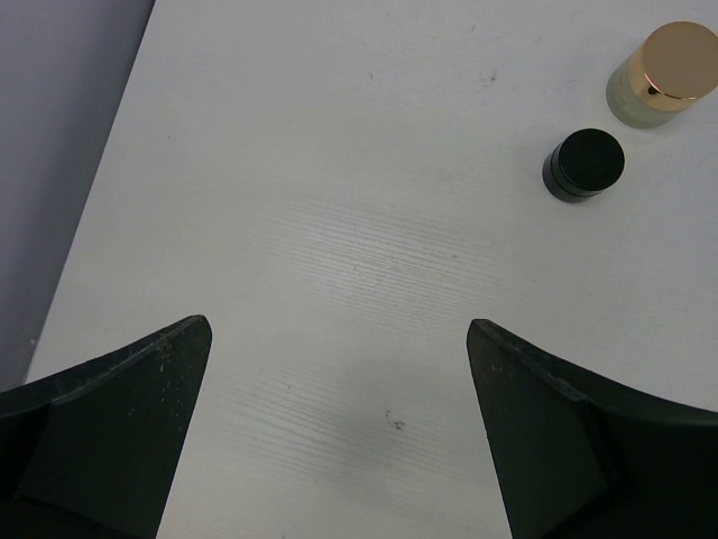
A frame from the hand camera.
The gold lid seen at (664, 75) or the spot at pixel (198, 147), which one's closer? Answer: It looks like the gold lid seen at (664, 75) is nearer.
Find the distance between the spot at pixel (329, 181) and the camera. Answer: Roughly 33.7 centimetres.
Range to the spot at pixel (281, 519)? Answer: I'd estimate 31.2 centimetres.
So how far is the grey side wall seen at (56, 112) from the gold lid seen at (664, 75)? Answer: The distance is about 43.6 centimetres.
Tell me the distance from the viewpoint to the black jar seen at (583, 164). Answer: About 29.6 centimetres from the camera.
